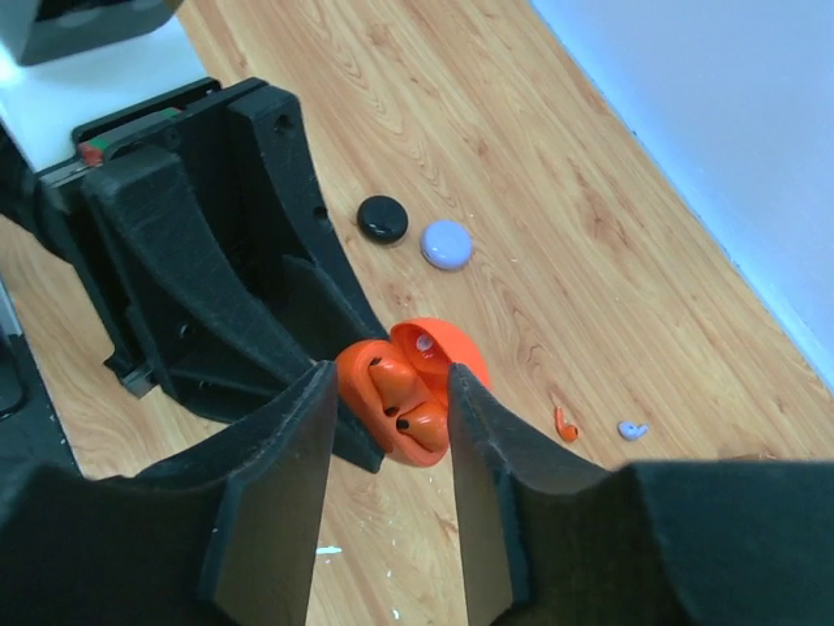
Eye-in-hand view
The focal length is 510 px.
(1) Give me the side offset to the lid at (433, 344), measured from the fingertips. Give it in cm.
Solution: right: 1.3cm
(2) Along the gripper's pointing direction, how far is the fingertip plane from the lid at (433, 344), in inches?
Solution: 0.5in
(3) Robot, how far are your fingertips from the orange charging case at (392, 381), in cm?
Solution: 1.1cm
